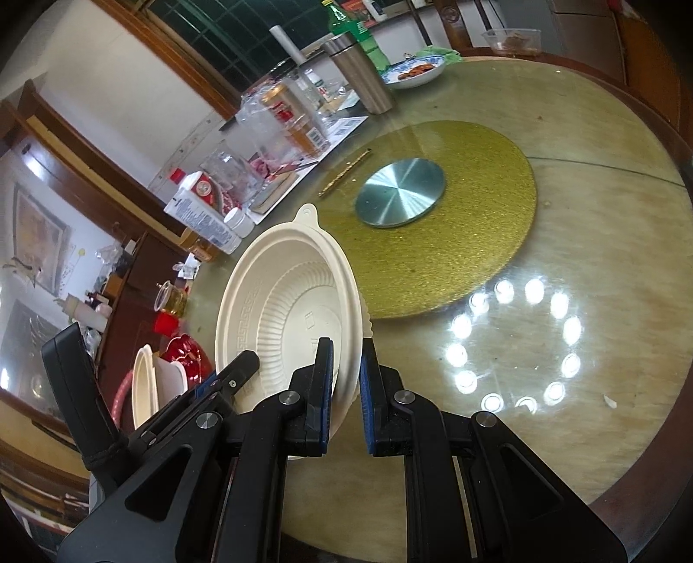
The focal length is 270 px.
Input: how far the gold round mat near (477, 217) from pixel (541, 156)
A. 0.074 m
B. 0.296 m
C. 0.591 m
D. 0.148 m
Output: D
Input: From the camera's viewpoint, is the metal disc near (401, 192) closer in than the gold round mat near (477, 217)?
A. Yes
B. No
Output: B
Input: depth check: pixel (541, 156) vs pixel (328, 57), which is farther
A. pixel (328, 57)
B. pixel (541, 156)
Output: A
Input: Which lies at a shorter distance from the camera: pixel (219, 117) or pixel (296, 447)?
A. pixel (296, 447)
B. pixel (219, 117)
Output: A
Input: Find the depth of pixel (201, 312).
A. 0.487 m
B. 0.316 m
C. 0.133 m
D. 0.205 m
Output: A
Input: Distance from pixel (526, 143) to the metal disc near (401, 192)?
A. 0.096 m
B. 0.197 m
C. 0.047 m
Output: B
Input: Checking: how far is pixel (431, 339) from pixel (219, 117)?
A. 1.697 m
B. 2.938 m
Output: A
